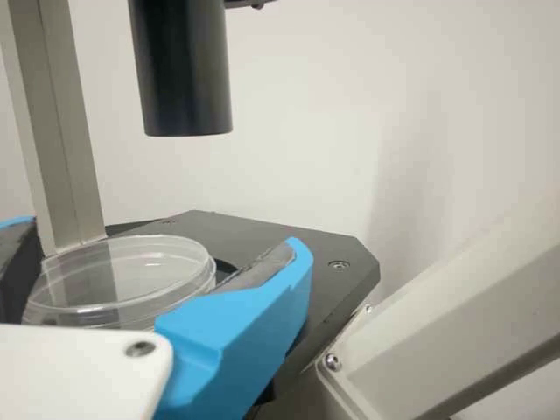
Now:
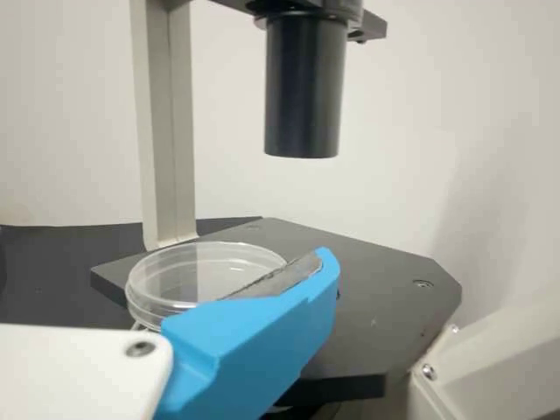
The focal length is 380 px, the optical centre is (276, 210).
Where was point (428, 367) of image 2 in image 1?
[331, 356]
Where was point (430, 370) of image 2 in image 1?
[333, 360]
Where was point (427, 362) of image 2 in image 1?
[331, 352]
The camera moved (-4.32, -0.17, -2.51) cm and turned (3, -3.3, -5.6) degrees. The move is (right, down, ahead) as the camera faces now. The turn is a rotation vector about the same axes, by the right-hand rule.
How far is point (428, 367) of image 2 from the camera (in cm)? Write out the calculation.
Match in image 1: (331, 356)
Lens distortion: small
With the camera's turn undone = (331, 356) rotated by (-3, 3.3, 5.6) degrees = (339, 387)
Shift in x = 339 - 428 = -89 px
Pixels from centre = 339 - 276 = 63 px
Depth = (focal length * move right - pixels from centre * move ahead) / shift = (380 * (-4.32) - 63 * (-2.51)) / (-89) = (-1641.6 - (-158.13)) / (-89) = -1483.47 / (-89) = 16.7 cm
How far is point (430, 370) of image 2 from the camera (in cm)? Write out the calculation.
Match in image 1: (333, 360)
Lens distortion: small
With the camera's turn undone = (333, 360) rotated by (-3, 3.3, 5.6) degrees = (341, 391)
Shift in x = 341 - 430 = -89 px
Pixels from centre = 341 - 276 = 65 px
Depth = (focal length * move right - pixels from centre * move ahead) / shift = (380 * (-4.32) - 65 * (-2.51)) / (-89) = (-1641.6 - (-163.15)) / (-89) = -1478.45 / (-89) = 16.6 cm
